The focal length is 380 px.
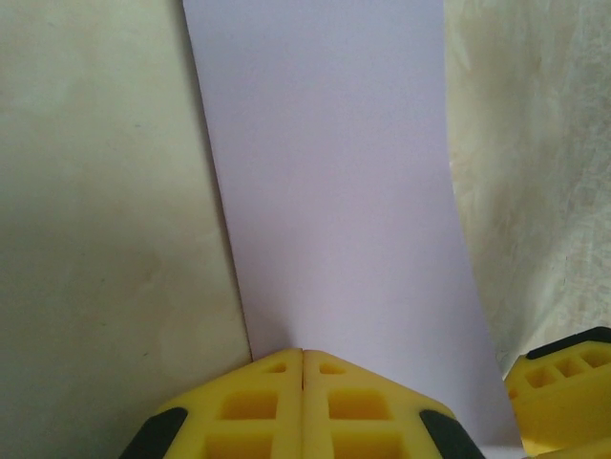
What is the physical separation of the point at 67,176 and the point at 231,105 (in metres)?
0.035

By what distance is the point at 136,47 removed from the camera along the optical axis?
0.065 metres

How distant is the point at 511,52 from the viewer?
0.562 ft

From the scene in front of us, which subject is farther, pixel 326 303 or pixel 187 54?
pixel 326 303

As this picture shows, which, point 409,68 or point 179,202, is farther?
point 409,68

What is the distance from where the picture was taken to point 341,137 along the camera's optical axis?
10.3 cm

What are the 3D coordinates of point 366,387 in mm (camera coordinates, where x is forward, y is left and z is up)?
(72, -13, -30)

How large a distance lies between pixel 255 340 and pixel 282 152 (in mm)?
45

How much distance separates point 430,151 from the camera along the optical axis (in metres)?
0.132

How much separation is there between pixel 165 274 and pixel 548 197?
0.770ft

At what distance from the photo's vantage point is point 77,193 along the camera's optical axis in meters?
0.062

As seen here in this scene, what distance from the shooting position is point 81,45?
60 millimetres

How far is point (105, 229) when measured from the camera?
6.5 cm

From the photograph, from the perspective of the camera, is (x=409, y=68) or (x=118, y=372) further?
(x=409, y=68)

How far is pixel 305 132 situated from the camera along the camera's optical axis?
0.094m

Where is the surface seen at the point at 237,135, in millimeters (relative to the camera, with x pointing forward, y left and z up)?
(80, 13, 21)

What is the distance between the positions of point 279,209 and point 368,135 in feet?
0.130
